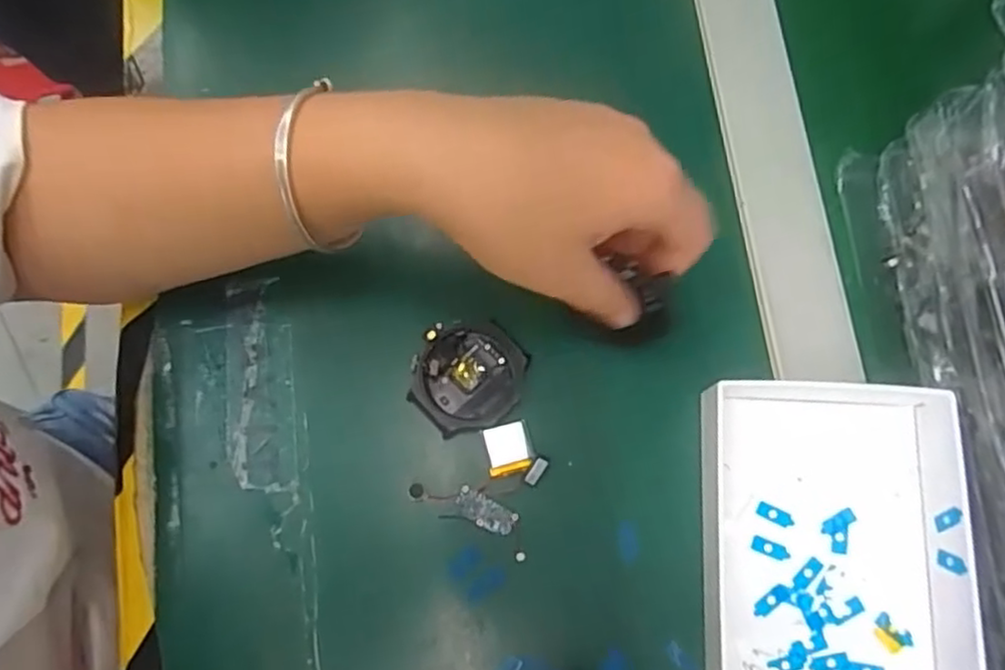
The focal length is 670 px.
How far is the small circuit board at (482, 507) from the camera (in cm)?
30.0
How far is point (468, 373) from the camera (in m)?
0.302
